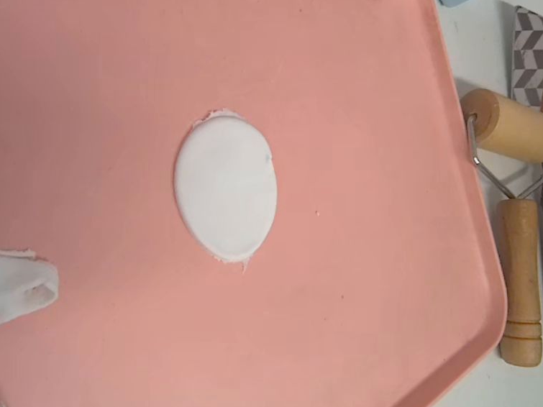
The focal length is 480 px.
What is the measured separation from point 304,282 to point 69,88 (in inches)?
6.31

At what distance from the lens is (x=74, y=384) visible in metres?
0.201

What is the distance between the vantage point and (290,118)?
0.290 m

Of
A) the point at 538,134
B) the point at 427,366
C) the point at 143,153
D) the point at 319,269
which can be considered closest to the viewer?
the point at 143,153

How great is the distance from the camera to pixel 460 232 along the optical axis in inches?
15.12

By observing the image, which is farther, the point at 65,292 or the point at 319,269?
the point at 319,269

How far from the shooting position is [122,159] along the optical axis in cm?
22.2

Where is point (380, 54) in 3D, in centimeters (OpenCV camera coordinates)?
(7.8, -10.2, 34.7)

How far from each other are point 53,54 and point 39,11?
0.74 inches

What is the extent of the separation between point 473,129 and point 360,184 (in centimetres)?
12.0

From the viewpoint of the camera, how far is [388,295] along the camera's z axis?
326mm

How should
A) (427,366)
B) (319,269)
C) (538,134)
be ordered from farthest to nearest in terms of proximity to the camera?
(538,134), (427,366), (319,269)

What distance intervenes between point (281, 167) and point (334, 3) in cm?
12.2

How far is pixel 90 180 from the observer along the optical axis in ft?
0.694

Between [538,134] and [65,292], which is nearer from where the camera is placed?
[65,292]

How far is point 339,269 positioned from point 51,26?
203 mm

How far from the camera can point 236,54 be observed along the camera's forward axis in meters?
0.269

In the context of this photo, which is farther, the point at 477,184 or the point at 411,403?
the point at 477,184

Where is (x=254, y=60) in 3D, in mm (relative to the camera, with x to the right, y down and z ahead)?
(-9, -78, 276)

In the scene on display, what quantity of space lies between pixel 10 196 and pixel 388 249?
23.4 cm

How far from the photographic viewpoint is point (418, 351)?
336mm

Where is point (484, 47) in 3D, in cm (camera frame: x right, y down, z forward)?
(19.0, -13.2, 43.5)

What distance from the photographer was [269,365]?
264 mm
